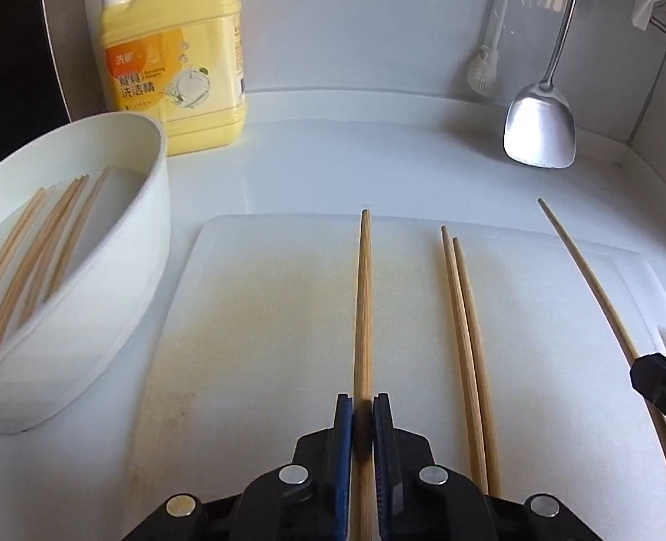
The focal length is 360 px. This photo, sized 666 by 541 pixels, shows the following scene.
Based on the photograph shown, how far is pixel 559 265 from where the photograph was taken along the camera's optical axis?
0.231m

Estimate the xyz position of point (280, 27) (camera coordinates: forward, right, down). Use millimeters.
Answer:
(329, -62, -268)

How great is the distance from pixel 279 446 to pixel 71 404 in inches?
5.35

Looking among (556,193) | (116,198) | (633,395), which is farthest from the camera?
(556,193)

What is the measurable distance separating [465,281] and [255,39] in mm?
339

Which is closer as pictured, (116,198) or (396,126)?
(116,198)

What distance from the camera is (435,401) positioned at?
163 mm

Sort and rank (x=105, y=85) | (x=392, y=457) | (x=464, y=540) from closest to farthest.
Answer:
(x=464, y=540), (x=392, y=457), (x=105, y=85)

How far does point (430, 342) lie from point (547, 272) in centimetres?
11.6

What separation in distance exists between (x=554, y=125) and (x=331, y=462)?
1.306 feet

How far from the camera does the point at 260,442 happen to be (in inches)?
5.87

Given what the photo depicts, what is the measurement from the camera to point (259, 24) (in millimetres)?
323

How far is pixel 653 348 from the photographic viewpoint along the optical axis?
18.2cm

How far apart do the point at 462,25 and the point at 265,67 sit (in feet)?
0.741

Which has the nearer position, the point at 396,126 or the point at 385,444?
the point at 385,444

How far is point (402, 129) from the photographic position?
15.42 inches

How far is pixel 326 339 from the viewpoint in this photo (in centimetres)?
18.7

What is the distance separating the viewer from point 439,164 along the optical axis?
1.105 ft

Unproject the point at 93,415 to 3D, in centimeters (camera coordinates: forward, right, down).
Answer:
(16.2, -14.0, 7.7)

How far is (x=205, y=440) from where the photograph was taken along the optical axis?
14.9cm

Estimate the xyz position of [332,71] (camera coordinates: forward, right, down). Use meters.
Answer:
(0.370, -0.005, -0.229)

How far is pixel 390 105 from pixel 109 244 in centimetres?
34.6
